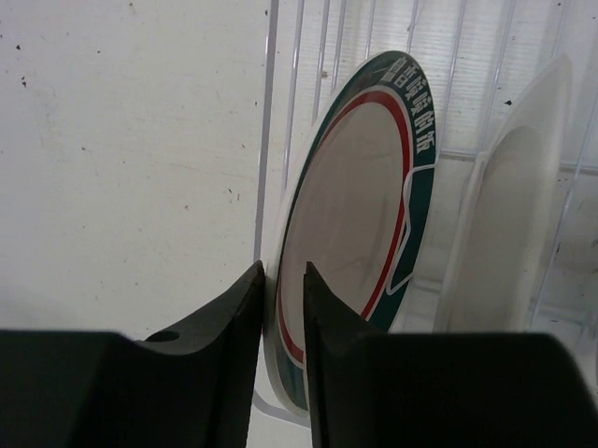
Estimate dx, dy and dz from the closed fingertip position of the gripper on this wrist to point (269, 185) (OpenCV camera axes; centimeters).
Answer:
(-2.1, -5.8, 19.3)

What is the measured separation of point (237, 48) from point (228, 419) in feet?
1.072

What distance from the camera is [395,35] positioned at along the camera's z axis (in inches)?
11.03

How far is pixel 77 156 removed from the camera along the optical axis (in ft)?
1.358

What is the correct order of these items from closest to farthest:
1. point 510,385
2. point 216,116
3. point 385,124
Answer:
point 510,385 < point 385,124 < point 216,116

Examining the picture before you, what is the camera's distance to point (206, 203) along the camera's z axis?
369 millimetres

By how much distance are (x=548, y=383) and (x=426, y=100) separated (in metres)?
0.207

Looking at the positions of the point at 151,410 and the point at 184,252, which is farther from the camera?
the point at 184,252

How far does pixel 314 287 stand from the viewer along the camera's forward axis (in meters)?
0.113

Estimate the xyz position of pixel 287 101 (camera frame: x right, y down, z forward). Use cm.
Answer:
(-1.1, -11.2, 32.0)

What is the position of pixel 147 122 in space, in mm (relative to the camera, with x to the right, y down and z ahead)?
(-156, -110, 373)

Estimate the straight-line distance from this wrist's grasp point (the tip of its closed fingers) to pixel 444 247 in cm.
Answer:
19.7

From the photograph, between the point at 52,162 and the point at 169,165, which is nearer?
the point at 169,165

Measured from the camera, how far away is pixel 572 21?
243 millimetres

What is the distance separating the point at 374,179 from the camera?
7.96 inches

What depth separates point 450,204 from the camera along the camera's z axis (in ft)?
0.962

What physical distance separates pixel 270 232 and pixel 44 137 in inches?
11.90

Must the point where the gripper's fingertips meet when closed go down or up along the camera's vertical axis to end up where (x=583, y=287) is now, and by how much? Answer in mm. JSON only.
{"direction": "down", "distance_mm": 28}

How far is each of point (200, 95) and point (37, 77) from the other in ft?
0.707

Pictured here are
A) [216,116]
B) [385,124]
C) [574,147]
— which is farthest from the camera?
[216,116]

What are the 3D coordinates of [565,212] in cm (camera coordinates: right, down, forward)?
(19.6, -1.3, 26.6)

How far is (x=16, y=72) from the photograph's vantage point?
1.371 ft

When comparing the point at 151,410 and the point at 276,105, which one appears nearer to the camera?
the point at 151,410

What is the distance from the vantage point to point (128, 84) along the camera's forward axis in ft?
1.216

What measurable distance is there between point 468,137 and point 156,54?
0.296 meters

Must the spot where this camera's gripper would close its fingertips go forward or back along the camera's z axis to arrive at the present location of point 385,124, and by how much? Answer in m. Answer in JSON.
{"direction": "forward", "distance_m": 0.042}

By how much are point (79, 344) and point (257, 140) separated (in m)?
0.317
